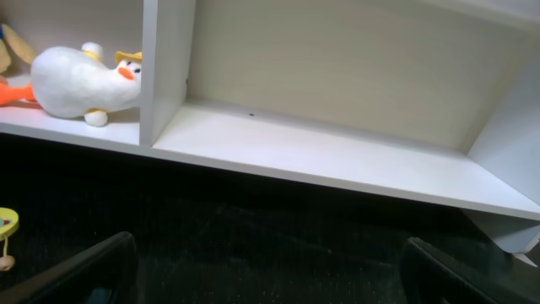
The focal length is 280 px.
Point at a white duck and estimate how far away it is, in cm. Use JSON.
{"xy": [78, 89], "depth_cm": 28.2}
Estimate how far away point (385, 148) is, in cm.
46.0
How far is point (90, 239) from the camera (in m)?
0.285
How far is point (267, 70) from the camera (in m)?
0.457
